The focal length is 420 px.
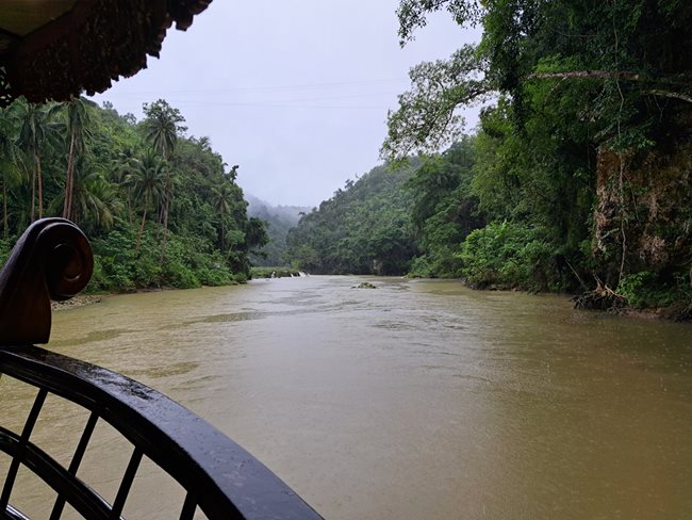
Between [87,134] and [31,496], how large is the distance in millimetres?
21840

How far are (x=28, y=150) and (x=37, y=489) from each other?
20361 mm

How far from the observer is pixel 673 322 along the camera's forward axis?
7.52 m

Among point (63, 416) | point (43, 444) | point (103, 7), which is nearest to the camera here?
point (103, 7)

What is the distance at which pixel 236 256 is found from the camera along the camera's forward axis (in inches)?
1266

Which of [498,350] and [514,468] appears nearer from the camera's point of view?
[514,468]

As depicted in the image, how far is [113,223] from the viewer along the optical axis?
22281 mm

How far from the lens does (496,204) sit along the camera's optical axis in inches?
779

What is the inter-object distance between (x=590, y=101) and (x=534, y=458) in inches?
261

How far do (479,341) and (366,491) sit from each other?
455cm

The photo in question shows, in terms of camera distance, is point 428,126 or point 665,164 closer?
point 665,164

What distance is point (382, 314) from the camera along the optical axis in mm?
10047

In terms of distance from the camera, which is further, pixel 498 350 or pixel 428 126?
pixel 428 126

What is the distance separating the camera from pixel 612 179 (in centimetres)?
809

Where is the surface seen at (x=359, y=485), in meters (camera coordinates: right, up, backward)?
(0.07, -1.27, -2.39)

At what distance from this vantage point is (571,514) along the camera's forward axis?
2.05 m

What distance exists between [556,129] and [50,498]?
987 cm

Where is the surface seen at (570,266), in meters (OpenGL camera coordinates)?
(6.49, -0.20, -12.30)

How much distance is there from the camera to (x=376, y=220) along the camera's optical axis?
52.3m

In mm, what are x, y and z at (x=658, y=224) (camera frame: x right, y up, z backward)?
(5763, 658, -7832)

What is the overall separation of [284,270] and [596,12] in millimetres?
44828

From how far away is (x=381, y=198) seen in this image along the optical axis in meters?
61.0

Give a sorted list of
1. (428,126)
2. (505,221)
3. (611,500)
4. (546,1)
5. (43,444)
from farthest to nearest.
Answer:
(505,221)
(428,126)
(546,1)
(43,444)
(611,500)
